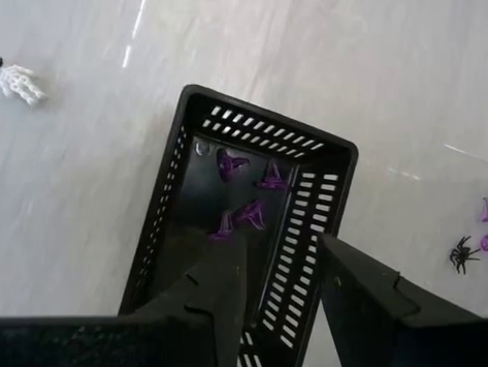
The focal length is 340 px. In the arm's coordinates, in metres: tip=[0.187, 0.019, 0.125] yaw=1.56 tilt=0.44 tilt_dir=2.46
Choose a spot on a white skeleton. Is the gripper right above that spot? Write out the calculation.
White skeleton: at (12, 77)
Spot straight below the gripper: (216, 214)
Gap right in the picture ≈ -0.120 m
Gap up in the picture ≈ 0.084 m
Picture right, in the arm's axes = (cos(yaw), sin(yaw)) = (cos(1.56), sin(1.56)) = (0.011, 1.000)
Picture up, in the arm's axes = (-sin(yaw), cos(yaw)) = (-1.000, 0.011)
Move = gap right · picture right + gap up · picture up = -0.120 · (0.011, 1.000) + 0.084 · (-1.000, 0.011) = (-0.085, -0.119) m
Goal = tip + move = (0.187, 0.019) + (-0.085, -0.119) = (0.102, -0.100) m
Length of the move = √((-0.085)² + (-0.119)²) = 0.146 m
Lined up (within 0.02 m)? 0.146 ≥ 0.02, so no
